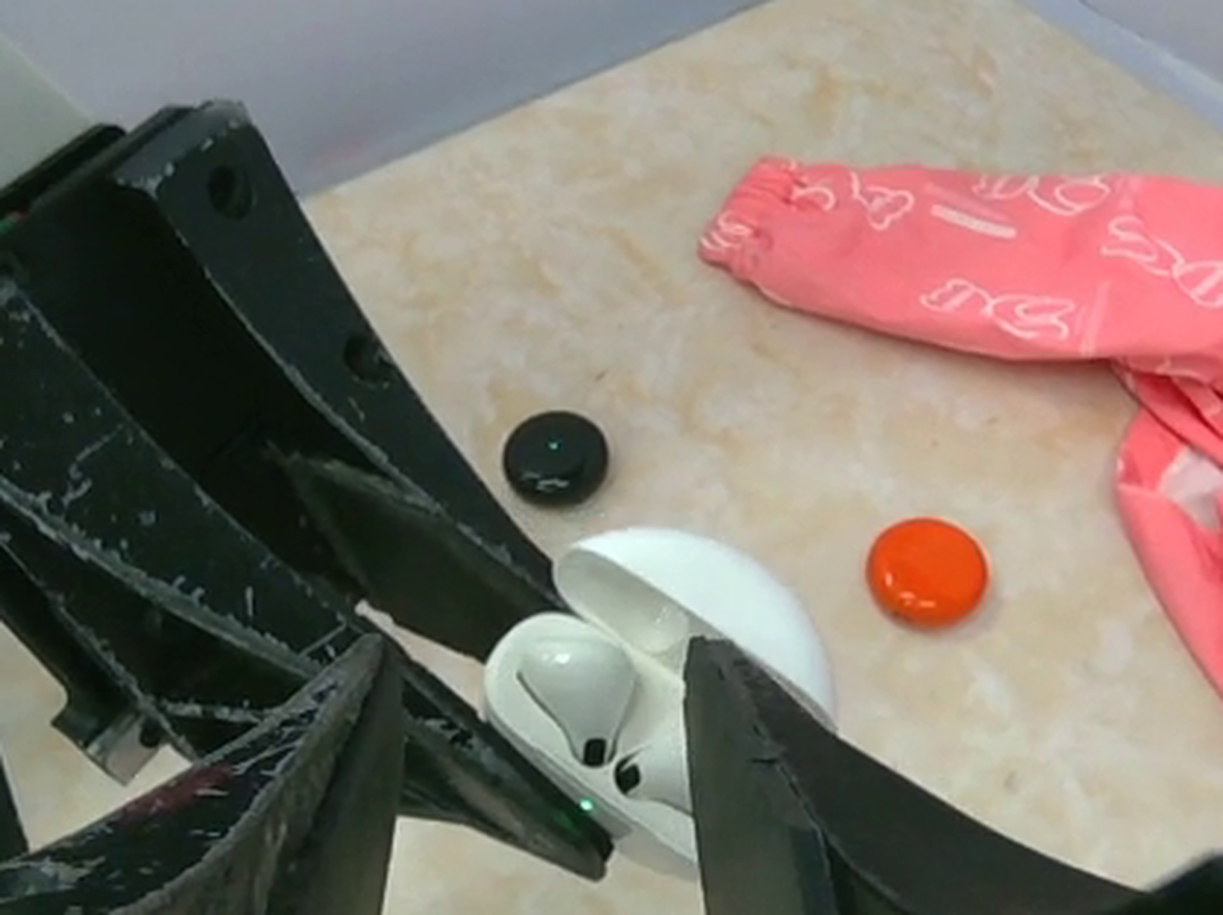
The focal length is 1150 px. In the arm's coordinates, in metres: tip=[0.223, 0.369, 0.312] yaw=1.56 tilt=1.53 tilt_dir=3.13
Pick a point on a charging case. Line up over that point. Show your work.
Charging case: pixel (585, 684)
Where the gripper would land: (559, 719)
Error right in the picture: about 0.004 m
Error up in the picture: about 0.004 m
Picture right, in the arm's axes = (cos(yaw), sin(yaw)) = (cos(1.56), sin(1.56)) = (0.011, 1.000)
Picture up, in the arm's axes = (-sin(yaw), cos(yaw)) = (-1.000, 0.011)
Move = error right * picture right + error up * picture up = 0.004 * (0.011, 1.000) + 0.004 * (-1.000, 0.011) = (-0.004, 0.004) m
Target = tip + move = (0.223, 0.369) + (-0.004, 0.004) = (0.219, 0.373) m
Length of the move = sqrt((-0.004)^2 + 0.004^2) = 0.006 m
Lined up already (within 0.02 m)? 0.006 < 0.02, so yes
